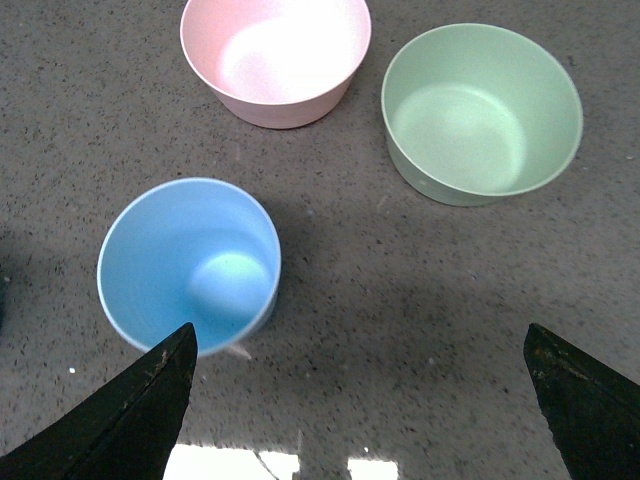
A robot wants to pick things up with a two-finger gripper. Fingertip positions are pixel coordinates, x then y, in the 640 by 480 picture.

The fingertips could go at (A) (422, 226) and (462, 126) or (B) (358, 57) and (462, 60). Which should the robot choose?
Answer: A

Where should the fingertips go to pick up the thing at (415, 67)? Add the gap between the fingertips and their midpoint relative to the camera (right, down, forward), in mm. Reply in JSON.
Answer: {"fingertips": [[357, 129], [468, 134]], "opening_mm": 72, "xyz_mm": [59, -73, 256]}

